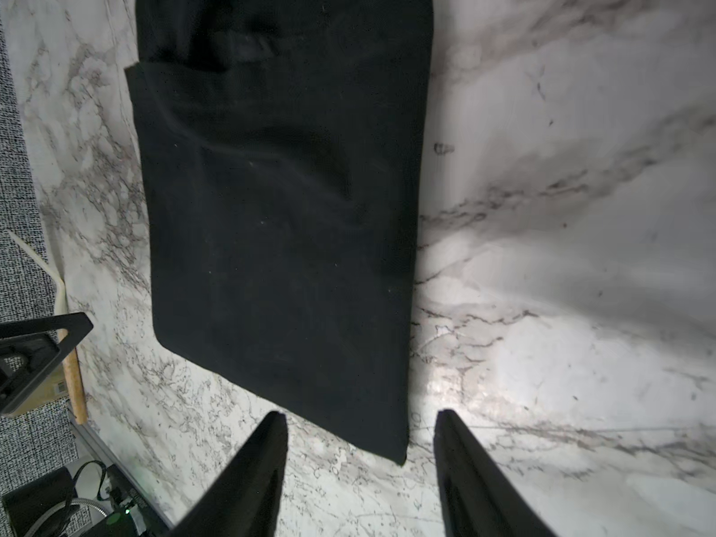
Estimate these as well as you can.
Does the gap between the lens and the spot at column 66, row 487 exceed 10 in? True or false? true
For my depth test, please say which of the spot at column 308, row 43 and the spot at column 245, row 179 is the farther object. the spot at column 245, row 179
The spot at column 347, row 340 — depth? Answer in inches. approx. 6.3 in
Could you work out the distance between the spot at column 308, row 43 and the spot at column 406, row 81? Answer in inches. approx. 2.1 in
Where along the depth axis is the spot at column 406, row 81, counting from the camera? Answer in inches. approx. 4.8 in
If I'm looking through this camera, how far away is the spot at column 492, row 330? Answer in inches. approx. 5.2 in
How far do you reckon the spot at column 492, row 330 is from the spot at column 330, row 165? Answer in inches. approx. 4.0 in
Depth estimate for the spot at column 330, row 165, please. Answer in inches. approx. 5.6 in
